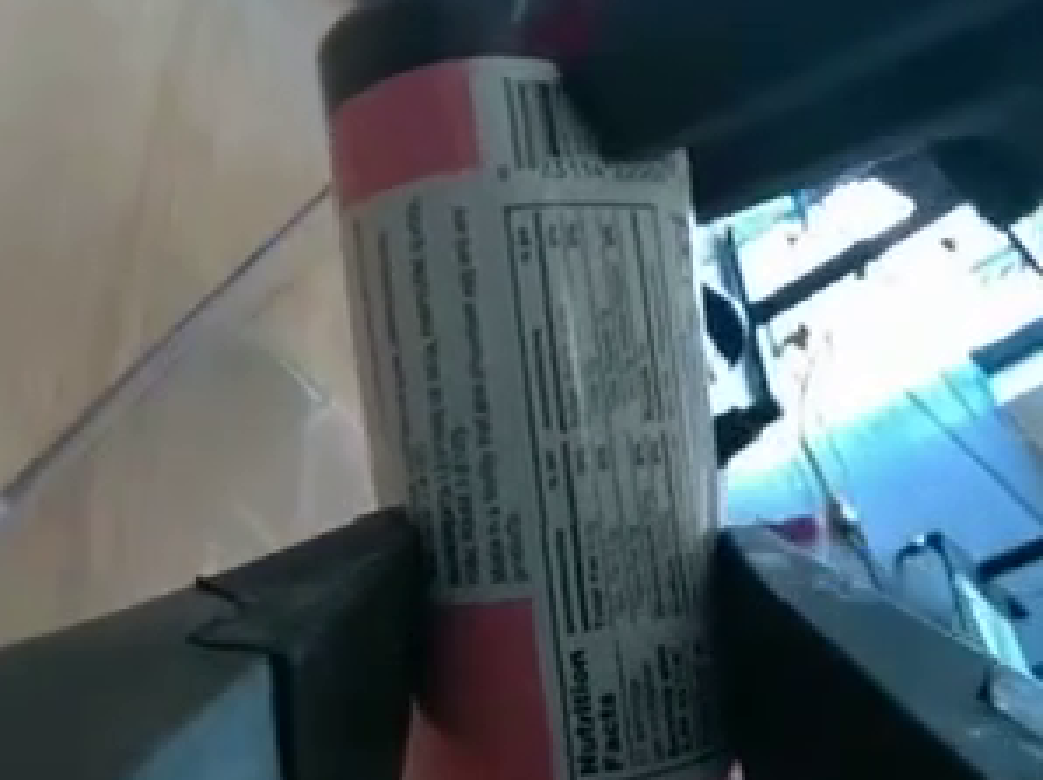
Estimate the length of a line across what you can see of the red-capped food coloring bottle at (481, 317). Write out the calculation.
True size ≈ 3.1 cm
Endpoints: (357, 332), (695, 294)
Apparent size = √((695 − 357)² + (332 − 294)²) = 340 px
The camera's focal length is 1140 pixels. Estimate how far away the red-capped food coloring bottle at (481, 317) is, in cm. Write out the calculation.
Distance = focal length × true size / apparent size = 1140 × 3.1 / 340 = 10.4 cm
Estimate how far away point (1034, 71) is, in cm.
13.0
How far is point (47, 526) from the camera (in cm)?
26.2
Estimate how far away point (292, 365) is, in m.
0.357
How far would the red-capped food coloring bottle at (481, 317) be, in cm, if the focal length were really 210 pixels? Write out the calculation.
Distance = focal length × true size / apparent size = 210 × 3.1 / 340 = 1.9 cm
